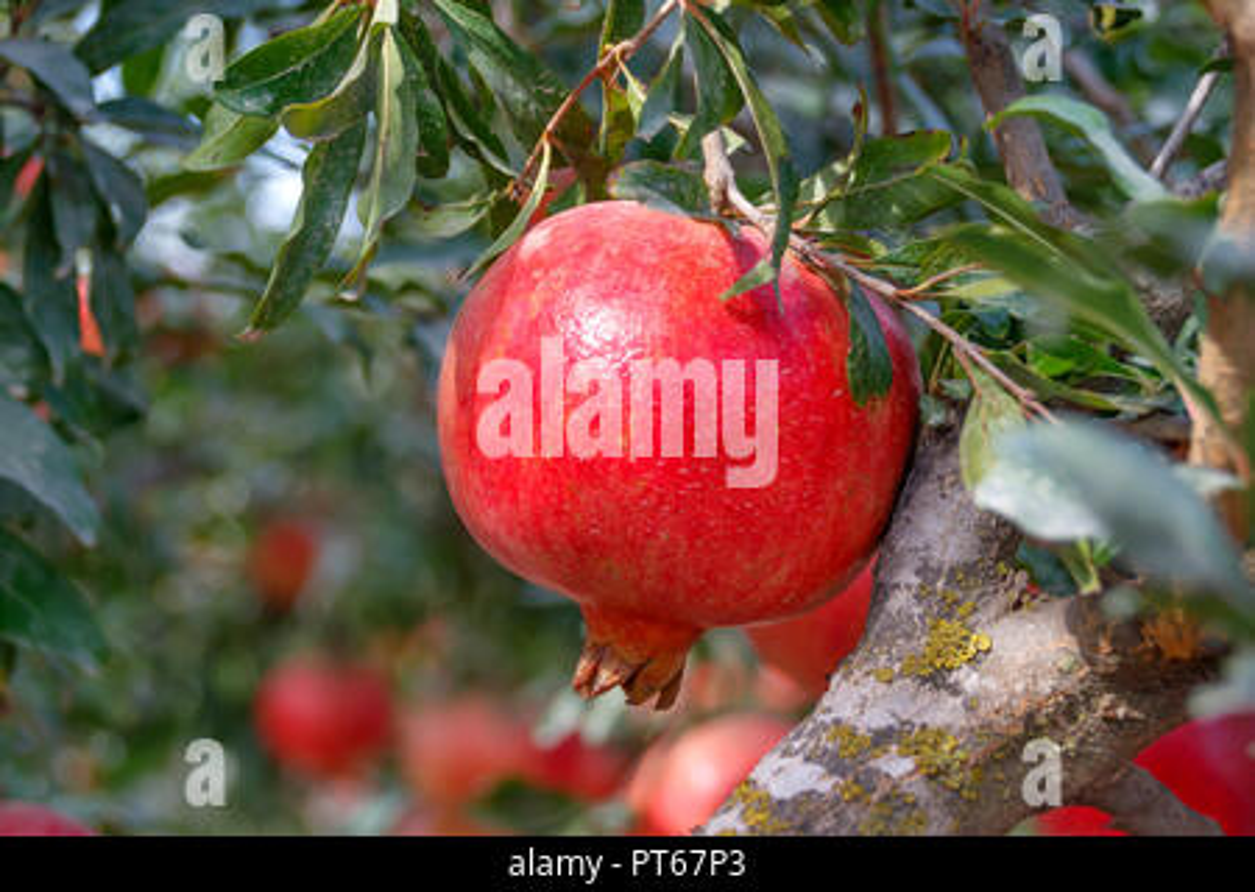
Q1. From this vantage point, how far off is the mossy tree branch at [960, 687] (meters)?
A1. 0.402 m.

Q2. The green leaf at [1077, 294] — depth (meters)?
A2. 0.338 m.

Q3. If I'm looking through this camera, how far away is the thin twig at [852, 271] (meters)?
A3. 0.418 m.

Q4. how far is it the blurred green leaf at [391, 140] to the mossy tree branch at [960, 687]
In meters, please.
A4. 0.158 m.

Q5. Please report the distance between the lens and the ripe red pomegranate at [684, 452]. In meters, please.
A5. 0.401 m.

